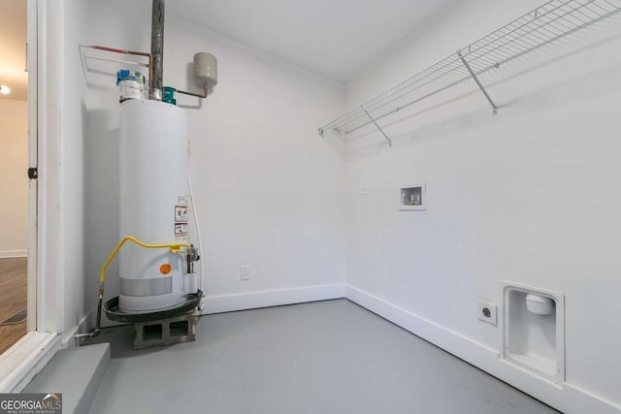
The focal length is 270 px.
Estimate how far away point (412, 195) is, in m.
2.00
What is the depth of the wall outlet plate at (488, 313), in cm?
147.3
